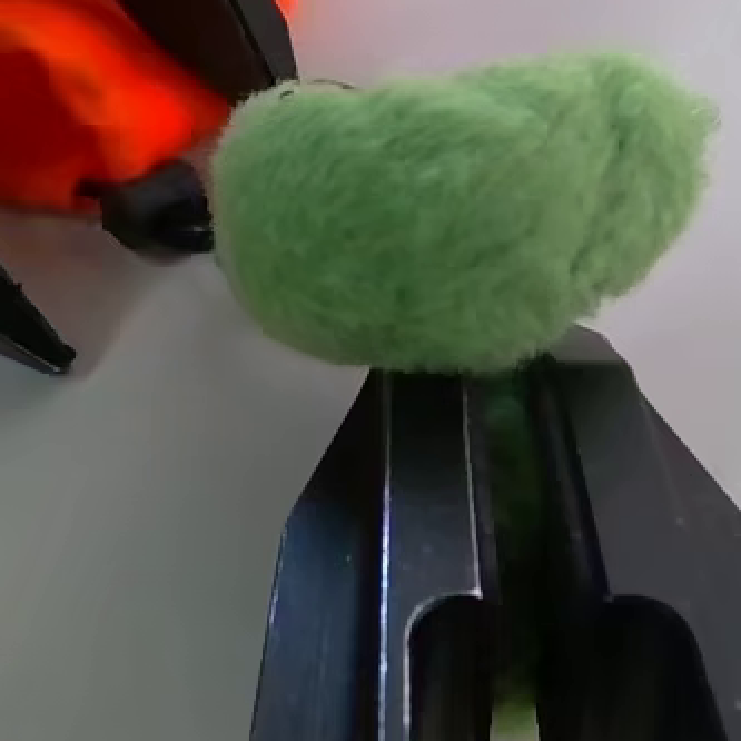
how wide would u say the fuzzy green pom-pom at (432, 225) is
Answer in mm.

24 millimetres wide.

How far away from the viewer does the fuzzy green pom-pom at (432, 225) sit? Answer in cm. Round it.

Looks like 7 centimetres.

